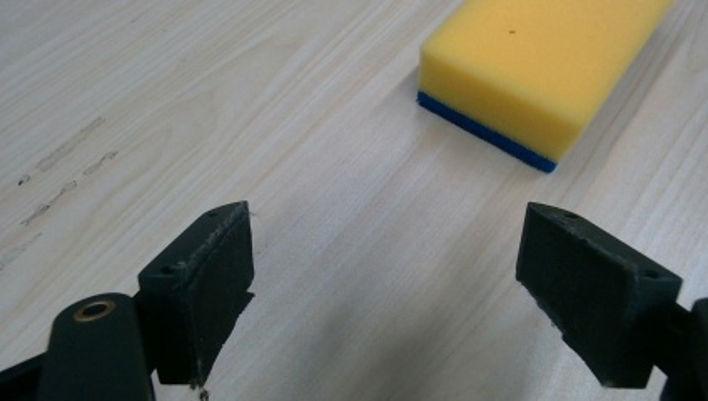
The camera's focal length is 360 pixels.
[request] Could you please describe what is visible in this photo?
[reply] A yellow sponge with a dark blue bottom layer lies on a pale wood-grain surface near the top right. Two black gripper fingers reach in from the lower left and lower right, with nothing held between them. There are a few dark scuff marks on the surface at the left.
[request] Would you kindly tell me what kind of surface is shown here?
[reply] It is a pale surface with a wood-grain pattern.
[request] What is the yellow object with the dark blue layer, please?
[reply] A sponge
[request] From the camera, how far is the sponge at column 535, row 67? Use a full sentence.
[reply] The distance between the camera and the sponge at column 535, row 67 comes out to 13.6 cm.
